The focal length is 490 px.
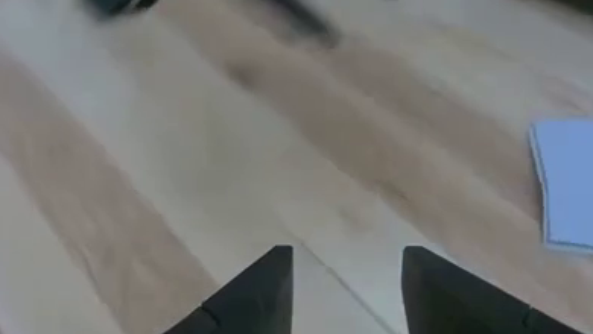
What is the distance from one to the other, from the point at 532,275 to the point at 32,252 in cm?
24.6

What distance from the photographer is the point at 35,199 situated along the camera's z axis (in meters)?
0.275

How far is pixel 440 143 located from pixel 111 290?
18.4 cm

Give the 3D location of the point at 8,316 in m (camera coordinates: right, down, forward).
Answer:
(-0.138, 0.072, 0.237)

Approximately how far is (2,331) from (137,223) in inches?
3.10

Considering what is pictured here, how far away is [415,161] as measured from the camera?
263 millimetres

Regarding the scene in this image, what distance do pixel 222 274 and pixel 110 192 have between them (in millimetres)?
84

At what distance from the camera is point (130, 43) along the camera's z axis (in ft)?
1.126

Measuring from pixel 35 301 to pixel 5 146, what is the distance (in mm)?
110

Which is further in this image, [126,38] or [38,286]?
[126,38]

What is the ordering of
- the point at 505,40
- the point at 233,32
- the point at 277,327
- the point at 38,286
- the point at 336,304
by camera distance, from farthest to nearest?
the point at 233,32 > the point at 505,40 > the point at 38,286 > the point at 336,304 > the point at 277,327

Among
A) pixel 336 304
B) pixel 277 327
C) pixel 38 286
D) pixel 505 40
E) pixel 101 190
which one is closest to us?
pixel 277 327

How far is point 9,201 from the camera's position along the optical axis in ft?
0.907

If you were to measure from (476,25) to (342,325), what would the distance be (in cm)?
21.2

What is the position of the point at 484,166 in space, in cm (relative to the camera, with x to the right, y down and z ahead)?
(9.8, 0.0, 25.7)

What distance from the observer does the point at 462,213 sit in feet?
0.796

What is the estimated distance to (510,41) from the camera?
306 millimetres

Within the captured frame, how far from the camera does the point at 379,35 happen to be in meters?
0.321

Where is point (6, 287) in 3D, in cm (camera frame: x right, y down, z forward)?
(-14.4, 6.0, 24.6)

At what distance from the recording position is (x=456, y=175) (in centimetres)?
25.6

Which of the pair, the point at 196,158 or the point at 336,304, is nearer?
the point at 336,304

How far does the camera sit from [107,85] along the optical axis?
32.2 centimetres

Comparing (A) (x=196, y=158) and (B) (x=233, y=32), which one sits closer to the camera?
(A) (x=196, y=158)
